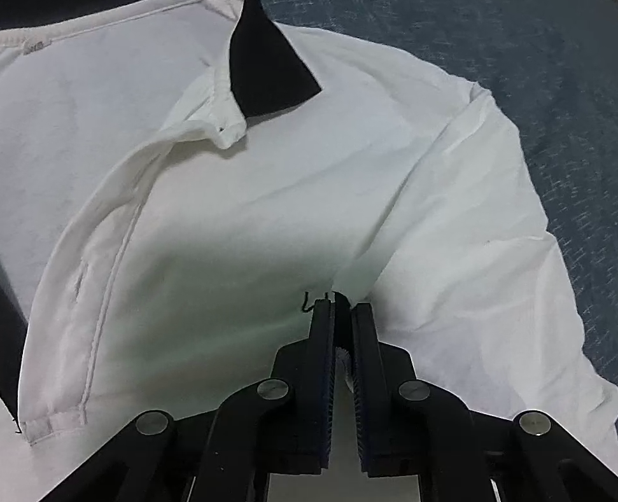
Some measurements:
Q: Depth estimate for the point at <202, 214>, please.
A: 0.152 m.
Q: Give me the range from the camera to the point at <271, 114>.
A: 0.179 m.
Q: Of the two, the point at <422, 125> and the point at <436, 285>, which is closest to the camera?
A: The point at <436, 285>.
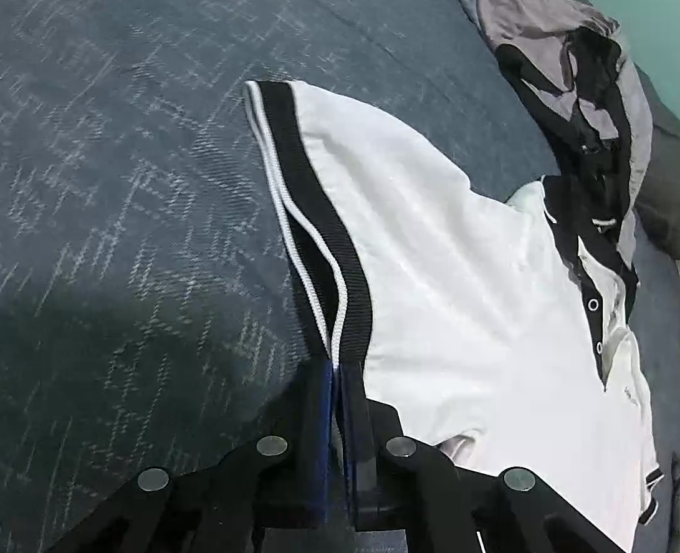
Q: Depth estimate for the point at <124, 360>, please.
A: 0.088 m.
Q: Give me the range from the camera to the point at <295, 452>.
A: 0.076 m.
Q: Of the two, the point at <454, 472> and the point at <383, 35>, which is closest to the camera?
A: The point at <454, 472>.
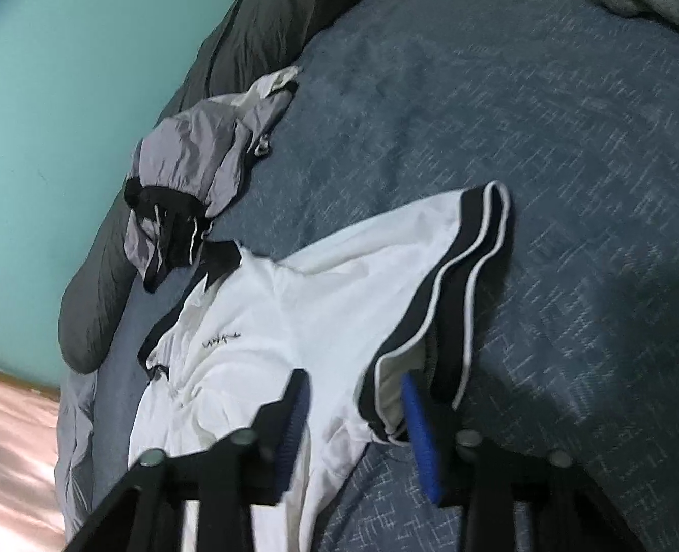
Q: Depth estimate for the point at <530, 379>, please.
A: 0.113 m.
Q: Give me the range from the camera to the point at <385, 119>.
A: 0.263 m.
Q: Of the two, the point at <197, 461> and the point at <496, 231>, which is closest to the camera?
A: The point at <197, 461>.
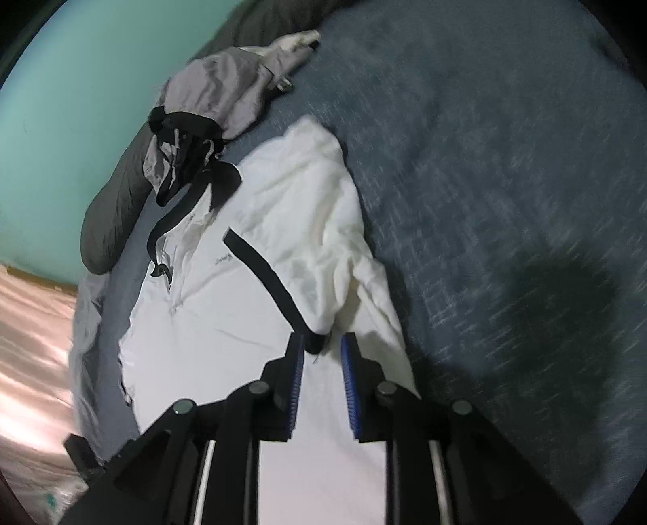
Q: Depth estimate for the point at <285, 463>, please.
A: 0.133 m.
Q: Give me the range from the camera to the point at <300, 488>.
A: 0.120 m.
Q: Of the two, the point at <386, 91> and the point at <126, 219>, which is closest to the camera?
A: The point at <386, 91>.
